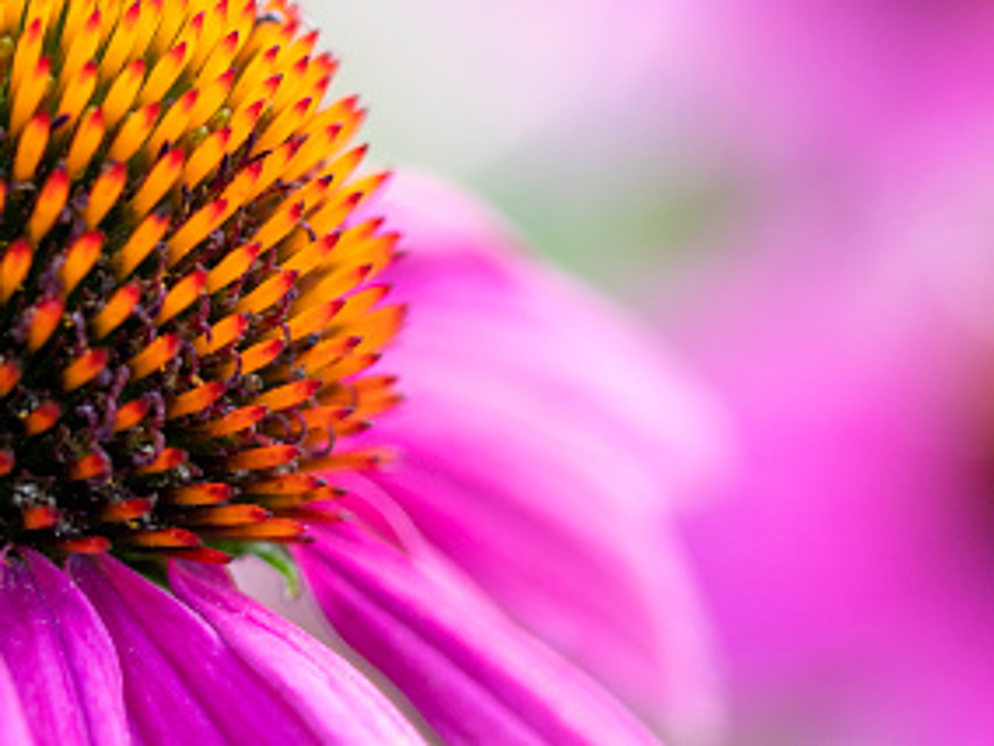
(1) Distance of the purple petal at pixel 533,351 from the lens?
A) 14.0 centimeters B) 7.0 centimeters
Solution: A) 14.0 centimeters
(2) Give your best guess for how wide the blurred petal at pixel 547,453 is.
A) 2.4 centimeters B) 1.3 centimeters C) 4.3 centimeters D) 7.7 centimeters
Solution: B) 1.3 centimeters
